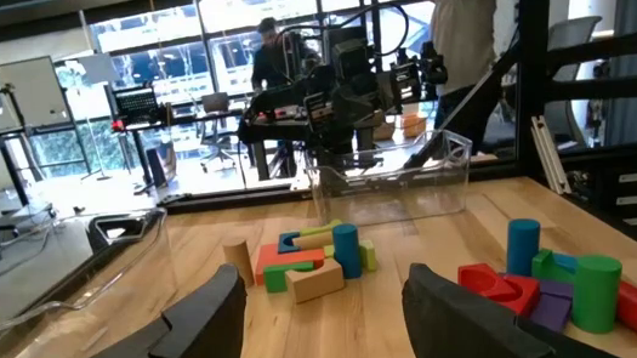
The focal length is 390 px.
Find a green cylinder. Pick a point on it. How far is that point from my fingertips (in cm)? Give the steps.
Where the fingertips would meet: pixel (323, 286), depth ≈ 11.0 cm
Green cylinder: pixel (599, 268), depth ≈ 30.1 cm
Ahead = object depth - fingertip depth = 30.1 - 11.0 = 19.1 cm
Right of the fingertips ≈ 23.2 cm
Down from the fingertips ≈ 2.1 cm
Total distance = √(ahead² + right² + down²) = √(19.1² + 23.2² + 2.1²) = 30.1 cm
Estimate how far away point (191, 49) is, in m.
3.082
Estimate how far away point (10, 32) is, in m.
3.317
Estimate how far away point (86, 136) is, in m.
3.252
